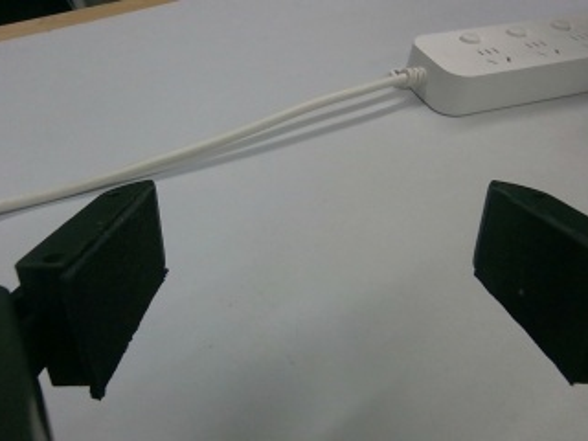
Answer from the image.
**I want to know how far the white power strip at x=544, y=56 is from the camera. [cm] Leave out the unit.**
28.5

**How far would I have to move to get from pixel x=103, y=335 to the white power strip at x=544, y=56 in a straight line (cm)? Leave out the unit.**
33.2

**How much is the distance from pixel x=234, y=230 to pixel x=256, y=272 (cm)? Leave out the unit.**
3.1

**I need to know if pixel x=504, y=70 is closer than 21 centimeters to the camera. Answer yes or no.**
no

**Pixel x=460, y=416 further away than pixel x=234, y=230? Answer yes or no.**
no

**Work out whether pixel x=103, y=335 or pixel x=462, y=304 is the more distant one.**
pixel x=462, y=304

